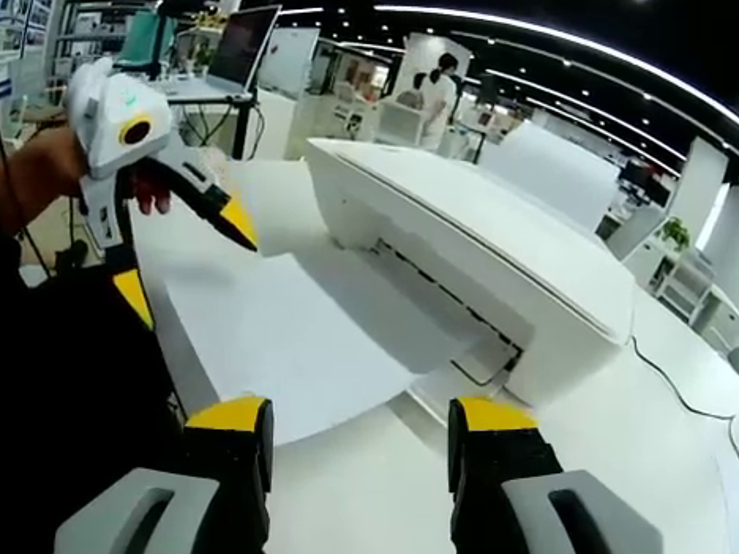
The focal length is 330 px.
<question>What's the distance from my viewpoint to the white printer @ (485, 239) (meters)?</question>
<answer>0.257 m.</answer>
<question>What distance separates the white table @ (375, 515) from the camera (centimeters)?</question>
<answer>19.2 cm.</answer>
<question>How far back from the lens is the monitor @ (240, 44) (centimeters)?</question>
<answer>68.3 cm.</answer>
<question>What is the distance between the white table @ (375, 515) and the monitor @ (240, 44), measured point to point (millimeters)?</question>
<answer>994 mm.</answer>
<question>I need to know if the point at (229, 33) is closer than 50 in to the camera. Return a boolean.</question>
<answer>True</answer>
